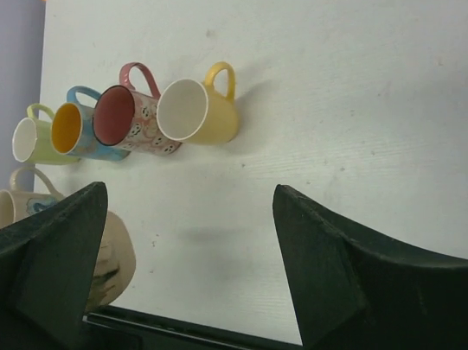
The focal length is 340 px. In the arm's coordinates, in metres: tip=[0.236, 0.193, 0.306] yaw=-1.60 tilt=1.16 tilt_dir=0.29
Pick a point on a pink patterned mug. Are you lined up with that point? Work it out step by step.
Pink patterned mug: at (124, 121)
Going straight down, the gripper lands at: (345, 205)
Gap right in the image: about -0.262 m
Gap up in the image: about 0.117 m
Image right, in the arm's axes = (cos(yaw), sin(yaw)) = (cos(-1.60), sin(-1.60)) = (-0.029, -1.000)
Image up, in the arm's axes = (-sin(yaw), cos(yaw)) = (1.000, -0.029)
Move = gap right * image right + gap up * image up = -0.262 * (-0.029, -1.000) + 0.117 * (1.000, -0.029) = (0.125, 0.259) m
Target = tip + move = (0.236, 0.193) + (0.125, 0.259) = (0.361, 0.452) m
Length of the move = sqrt(0.125^2 + 0.259^2) = 0.288 m
Lined up (within 0.02 m)? 0.288 >= 0.02, so no
